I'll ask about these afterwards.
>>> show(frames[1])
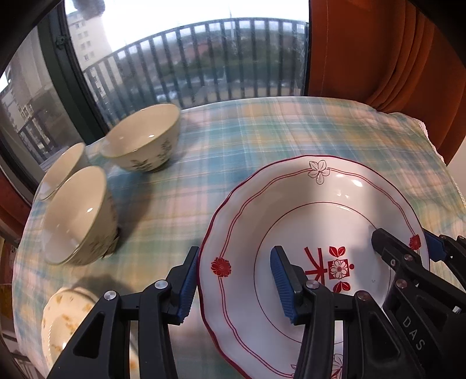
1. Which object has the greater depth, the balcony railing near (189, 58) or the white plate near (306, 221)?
The balcony railing.
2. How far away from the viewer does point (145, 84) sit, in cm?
40.4 cm.
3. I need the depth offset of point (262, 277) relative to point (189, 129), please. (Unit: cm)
-17.1 cm.
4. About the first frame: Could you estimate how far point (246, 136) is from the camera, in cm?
26.8 cm.
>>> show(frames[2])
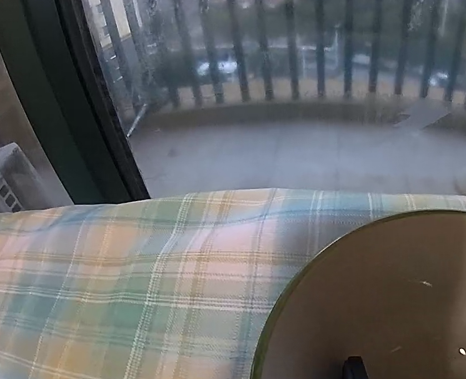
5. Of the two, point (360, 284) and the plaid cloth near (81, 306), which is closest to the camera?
Point (360, 284).
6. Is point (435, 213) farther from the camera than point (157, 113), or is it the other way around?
Point (157, 113).
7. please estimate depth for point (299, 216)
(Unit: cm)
19.9 cm.
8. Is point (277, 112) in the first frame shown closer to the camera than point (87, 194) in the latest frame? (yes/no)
Yes.
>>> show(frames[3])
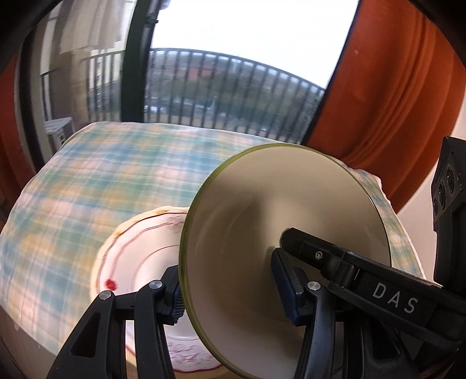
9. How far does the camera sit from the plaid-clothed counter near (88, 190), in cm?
24.5 cm.
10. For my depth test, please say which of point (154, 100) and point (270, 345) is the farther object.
Point (154, 100).
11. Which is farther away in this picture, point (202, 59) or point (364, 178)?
Point (364, 178).
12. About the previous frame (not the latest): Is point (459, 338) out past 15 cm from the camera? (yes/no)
No.
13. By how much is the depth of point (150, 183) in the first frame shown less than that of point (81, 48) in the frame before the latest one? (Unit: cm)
13.6 cm.
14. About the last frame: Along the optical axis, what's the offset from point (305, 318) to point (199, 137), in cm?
39.1 cm.
